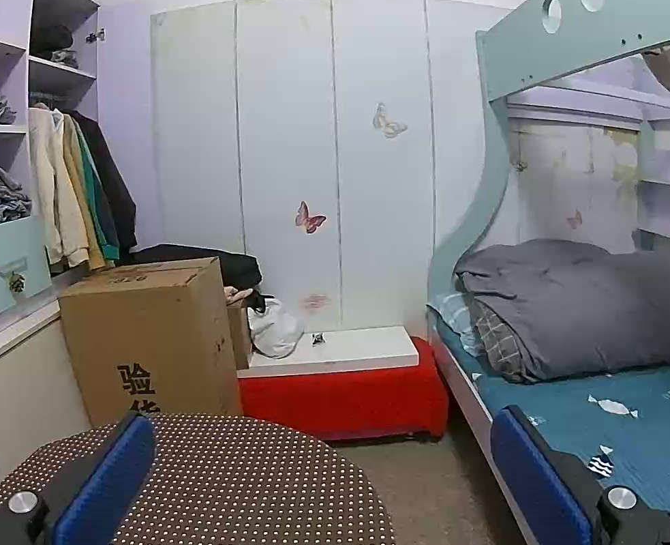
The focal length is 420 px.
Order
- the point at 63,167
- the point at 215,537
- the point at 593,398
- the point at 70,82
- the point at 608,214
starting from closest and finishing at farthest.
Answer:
the point at 215,537
the point at 593,398
the point at 63,167
the point at 70,82
the point at 608,214

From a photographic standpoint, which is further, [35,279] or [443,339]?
[443,339]

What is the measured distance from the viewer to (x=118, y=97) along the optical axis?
1.496 metres

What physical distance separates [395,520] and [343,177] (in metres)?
1.307

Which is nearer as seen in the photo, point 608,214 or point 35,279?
point 35,279

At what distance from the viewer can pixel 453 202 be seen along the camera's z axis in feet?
5.655

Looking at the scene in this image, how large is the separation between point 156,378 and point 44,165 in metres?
0.779

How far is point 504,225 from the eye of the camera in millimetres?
1741

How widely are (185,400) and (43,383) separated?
0.429m

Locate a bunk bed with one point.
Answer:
(662, 406)

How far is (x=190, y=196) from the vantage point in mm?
1686

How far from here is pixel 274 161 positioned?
167.2 cm

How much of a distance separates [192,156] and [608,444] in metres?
1.779

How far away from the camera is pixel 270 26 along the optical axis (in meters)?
1.540

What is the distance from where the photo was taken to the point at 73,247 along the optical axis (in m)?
1.179

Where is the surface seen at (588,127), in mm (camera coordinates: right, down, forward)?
(1185, -692, 1628)

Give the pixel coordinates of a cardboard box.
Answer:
[157,337]

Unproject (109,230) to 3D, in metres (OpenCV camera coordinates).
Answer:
(-0.767, -0.153, 1.287)

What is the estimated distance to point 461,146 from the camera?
1.667 metres
